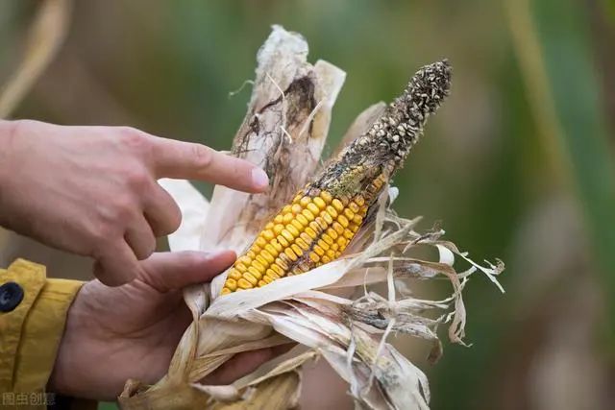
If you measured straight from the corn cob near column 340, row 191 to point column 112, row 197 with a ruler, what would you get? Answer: 0.159 m.
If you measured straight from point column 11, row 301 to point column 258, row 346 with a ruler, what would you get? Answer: 0.159 m.
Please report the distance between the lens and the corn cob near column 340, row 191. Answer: 0.830 m.
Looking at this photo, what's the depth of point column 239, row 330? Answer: 0.823 m.
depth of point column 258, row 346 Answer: 0.836 m.
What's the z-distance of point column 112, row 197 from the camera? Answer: 0.725 m.
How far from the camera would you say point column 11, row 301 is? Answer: 0.871 m.
